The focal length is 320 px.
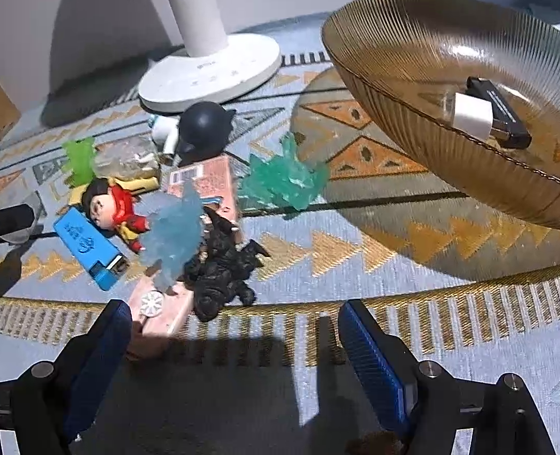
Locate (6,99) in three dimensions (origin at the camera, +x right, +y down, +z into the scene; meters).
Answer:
(-0.458, -0.223, 0.362)

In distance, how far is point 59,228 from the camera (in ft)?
0.610

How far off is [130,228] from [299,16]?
0.336 metres

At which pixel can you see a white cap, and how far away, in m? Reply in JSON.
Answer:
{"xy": [486, 112], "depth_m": 0.169}

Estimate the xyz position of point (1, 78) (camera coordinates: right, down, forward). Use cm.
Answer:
(-46.5, -25.8, 34.2)

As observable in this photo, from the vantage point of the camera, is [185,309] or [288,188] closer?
[185,309]

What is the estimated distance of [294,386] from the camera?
4.84 inches

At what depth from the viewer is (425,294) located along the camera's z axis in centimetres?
13.8

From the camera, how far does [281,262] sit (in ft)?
0.529

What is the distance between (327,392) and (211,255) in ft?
0.258

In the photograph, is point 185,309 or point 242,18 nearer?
point 185,309

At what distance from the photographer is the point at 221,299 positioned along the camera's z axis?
0.139 meters

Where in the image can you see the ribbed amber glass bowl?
(409, 24)

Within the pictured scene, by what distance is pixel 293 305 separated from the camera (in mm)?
146

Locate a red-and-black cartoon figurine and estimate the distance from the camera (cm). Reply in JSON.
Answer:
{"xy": [114, 209], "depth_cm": 17.2}

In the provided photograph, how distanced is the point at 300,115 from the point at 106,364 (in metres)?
0.214

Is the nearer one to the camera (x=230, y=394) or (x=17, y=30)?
(x=230, y=394)

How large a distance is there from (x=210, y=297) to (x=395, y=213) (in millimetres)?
107

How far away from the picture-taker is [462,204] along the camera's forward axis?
6.49 inches

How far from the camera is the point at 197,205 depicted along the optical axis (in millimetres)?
140
